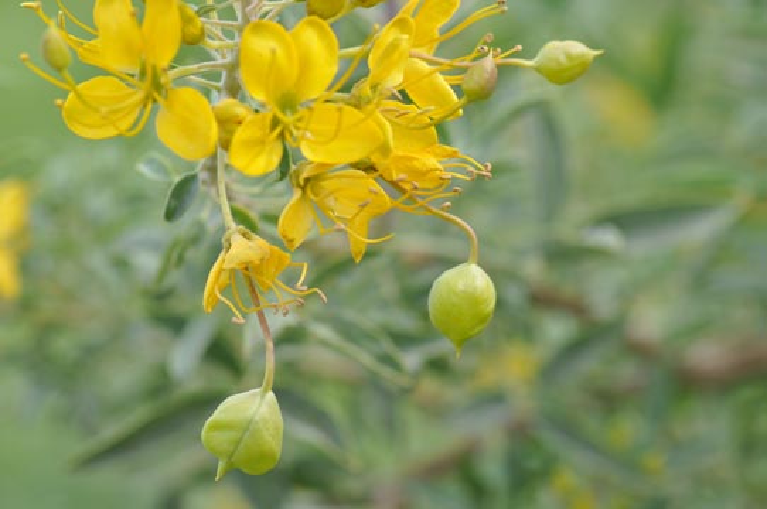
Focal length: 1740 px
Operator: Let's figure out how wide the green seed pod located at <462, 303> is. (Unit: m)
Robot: 0.009
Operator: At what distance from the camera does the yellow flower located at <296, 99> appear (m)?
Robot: 0.243
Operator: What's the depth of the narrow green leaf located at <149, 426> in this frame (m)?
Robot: 0.339
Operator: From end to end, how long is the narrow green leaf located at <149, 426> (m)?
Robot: 0.033
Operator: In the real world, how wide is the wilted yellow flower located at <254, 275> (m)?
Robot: 0.016
